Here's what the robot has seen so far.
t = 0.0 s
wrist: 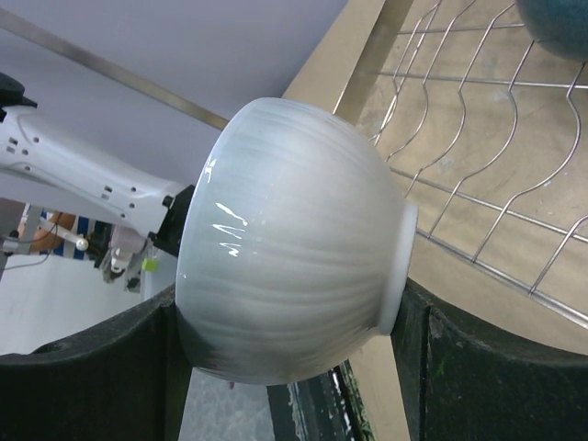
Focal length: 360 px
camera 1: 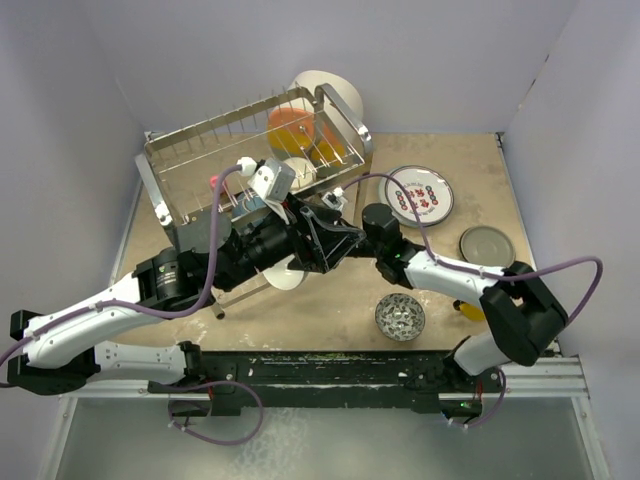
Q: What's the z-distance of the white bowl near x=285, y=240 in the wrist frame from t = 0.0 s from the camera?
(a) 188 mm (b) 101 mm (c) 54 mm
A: (b) 101 mm
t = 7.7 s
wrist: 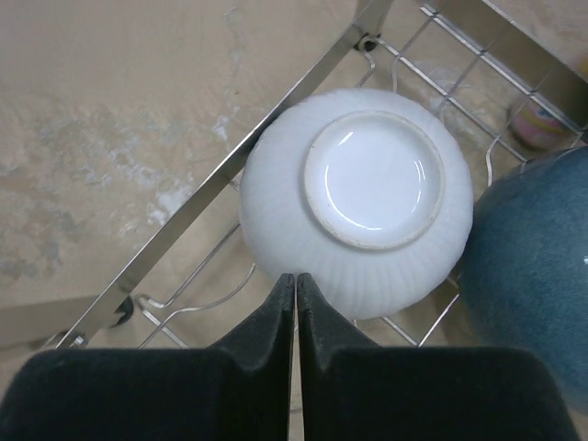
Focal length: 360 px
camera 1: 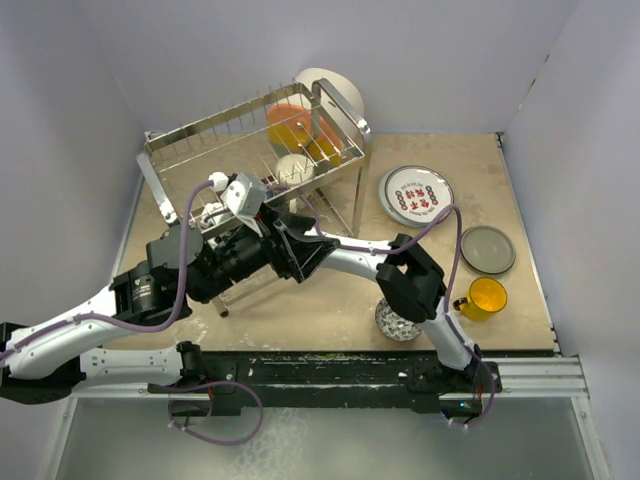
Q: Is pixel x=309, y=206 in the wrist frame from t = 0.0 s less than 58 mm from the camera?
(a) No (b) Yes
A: (a) No
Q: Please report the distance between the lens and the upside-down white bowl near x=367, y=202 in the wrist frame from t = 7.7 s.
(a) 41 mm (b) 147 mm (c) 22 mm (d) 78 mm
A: (b) 147 mm
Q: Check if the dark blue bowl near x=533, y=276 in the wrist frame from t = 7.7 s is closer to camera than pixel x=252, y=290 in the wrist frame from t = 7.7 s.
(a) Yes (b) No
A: (a) Yes
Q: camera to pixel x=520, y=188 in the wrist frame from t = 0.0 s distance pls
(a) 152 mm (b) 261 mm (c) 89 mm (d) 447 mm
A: (b) 261 mm
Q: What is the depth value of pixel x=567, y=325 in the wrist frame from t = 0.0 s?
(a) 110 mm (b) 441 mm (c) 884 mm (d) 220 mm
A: (d) 220 mm
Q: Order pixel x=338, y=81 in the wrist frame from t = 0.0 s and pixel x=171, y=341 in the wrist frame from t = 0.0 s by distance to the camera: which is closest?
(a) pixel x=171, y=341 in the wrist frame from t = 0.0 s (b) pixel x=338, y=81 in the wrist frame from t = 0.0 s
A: (a) pixel x=171, y=341 in the wrist frame from t = 0.0 s
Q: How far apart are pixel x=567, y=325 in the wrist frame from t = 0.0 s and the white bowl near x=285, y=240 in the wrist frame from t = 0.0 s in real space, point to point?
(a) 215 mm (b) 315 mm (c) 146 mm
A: (a) 215 mm
